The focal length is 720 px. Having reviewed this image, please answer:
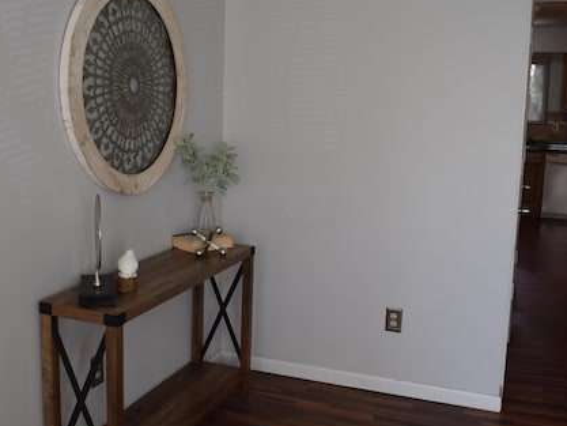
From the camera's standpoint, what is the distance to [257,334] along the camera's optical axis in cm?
377

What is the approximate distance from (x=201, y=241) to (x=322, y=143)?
0.81m

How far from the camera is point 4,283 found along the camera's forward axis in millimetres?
2161

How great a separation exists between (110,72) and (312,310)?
1651 mm

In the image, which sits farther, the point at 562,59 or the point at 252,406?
the point at 562,59

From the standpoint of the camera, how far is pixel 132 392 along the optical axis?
298cm

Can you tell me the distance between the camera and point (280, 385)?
3.60 meters

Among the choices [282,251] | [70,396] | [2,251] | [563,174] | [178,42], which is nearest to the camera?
[2,251]

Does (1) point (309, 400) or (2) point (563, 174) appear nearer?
(1) point (309, 400)

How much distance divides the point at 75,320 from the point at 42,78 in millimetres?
823

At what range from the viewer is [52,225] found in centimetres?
238

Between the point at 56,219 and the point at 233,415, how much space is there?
1.34 m

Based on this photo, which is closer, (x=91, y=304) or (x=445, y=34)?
(x=91, y=304)

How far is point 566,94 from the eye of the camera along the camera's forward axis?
9.31m

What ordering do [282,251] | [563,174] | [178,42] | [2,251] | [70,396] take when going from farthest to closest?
[563,174], [282,251], [178,42], [70,396], [2,251]

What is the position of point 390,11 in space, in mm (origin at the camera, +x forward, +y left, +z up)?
(3312, -485, 912)

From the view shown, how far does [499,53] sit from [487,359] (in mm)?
1391

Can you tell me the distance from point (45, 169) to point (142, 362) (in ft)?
3.53

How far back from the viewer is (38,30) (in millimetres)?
2219

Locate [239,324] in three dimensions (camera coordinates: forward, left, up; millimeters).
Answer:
(3775, 228, -583)

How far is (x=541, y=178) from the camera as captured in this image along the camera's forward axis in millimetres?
9189

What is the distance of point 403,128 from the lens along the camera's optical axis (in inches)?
133

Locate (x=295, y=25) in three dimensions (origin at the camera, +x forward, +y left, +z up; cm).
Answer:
(346, -6, 89)
